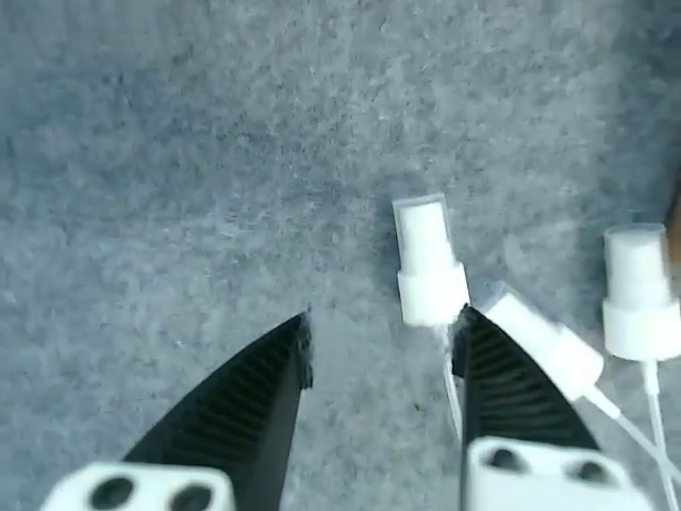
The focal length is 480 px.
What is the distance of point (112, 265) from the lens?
0.17m

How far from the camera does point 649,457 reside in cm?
18.2

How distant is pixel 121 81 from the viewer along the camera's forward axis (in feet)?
0.52

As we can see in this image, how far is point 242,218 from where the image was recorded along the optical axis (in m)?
0.17

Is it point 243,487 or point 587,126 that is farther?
point 587,126

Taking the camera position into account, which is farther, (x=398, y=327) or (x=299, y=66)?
(x=398, y=327)

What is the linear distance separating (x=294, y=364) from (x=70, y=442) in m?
0.13

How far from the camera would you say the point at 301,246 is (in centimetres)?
16.9

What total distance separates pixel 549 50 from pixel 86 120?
0.15 m

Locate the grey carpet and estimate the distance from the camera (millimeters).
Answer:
(159, 159), 164 millimeters

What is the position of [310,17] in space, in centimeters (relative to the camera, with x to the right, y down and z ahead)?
(-0.9, -7.4, 15.0)

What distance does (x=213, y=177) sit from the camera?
0.538 feet

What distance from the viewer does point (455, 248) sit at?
0.17 meters

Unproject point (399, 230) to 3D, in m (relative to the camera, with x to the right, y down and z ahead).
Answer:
(0.020, -0.008, 0.161)

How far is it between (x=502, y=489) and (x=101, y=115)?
159 mm

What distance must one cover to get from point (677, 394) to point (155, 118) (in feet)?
0.68

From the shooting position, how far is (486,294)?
0.556 ft
